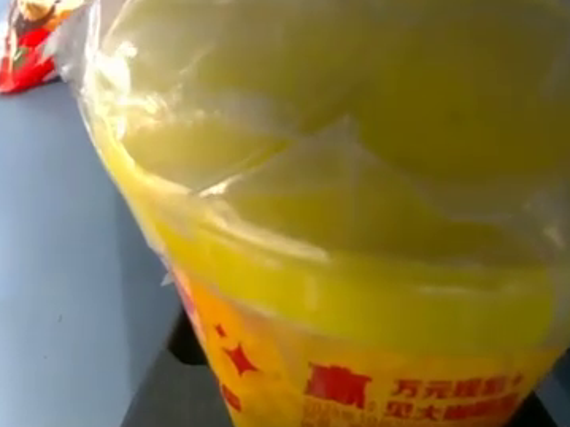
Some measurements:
What's the camera depth reading for the spot at pixel (10, 89)? Measure in mm. Roughly is fine.
Answer:
409
depth from camera for the spot at pixel (94, 359)
Measure in mm. Roughly is fine.
Answer:
245
Measure the straight-line distance from the spot at pixel (19, 151) to the spot at pixel (27, 246). Measure in mm. Roughly is fine.
Answer:
92
Work out how far the spot at pixel (19, 151) is from the camera's viewpoint. Measure in mm. Roughly is fine.
Answer:
351
From where this photo was taken, how far away is the spot at pixel (27, 246)? Measure in mm. Roughly is fine.
Answer:
292
What distance separates the spot at pixel (81, 302) from the spot at pixel (51, 324)? Measure in mm. Roughly is fine.
Answer:
18
Q: distance between the spot at pixel (29, 48) and the spot at pixel (10, 89)? Measure in mm. Roughly is fine.
Answer:
45
Need depth of the spot at pixel (51, 324) from the camera. Measure in mm. Roughly is fine.
Answer:
258
